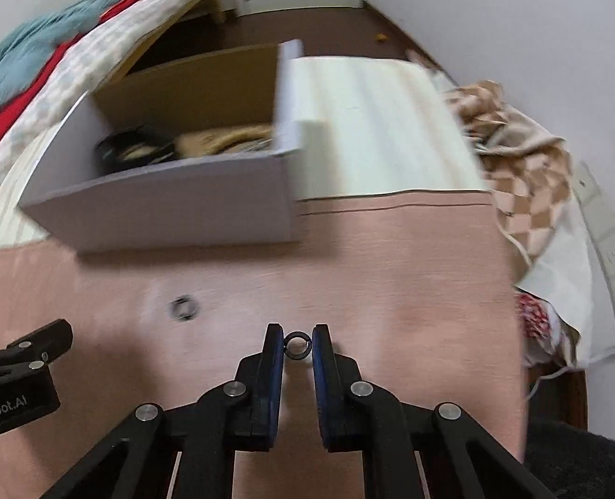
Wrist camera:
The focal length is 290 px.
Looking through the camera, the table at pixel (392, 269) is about 0.155 meters away.
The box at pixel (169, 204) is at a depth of 0.131 meters.
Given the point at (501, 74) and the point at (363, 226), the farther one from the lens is the point at (501, 74).
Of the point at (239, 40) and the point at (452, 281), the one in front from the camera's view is the point at (452, 281).
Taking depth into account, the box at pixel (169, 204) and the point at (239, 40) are 1.689 meters apart.
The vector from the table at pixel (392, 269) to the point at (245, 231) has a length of 0.084 meters.
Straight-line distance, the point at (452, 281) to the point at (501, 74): 0.900 meters.
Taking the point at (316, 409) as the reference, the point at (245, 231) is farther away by 0.032 meters.
